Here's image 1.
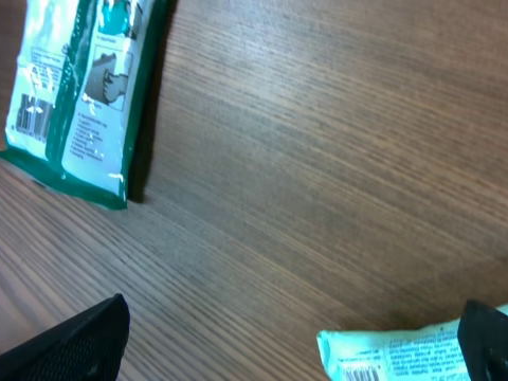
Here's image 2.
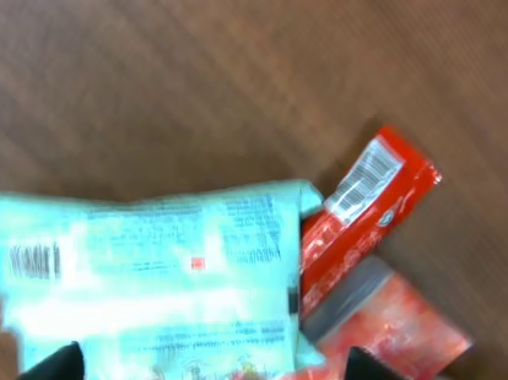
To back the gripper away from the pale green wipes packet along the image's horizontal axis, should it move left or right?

Right

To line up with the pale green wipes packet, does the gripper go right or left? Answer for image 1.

Right

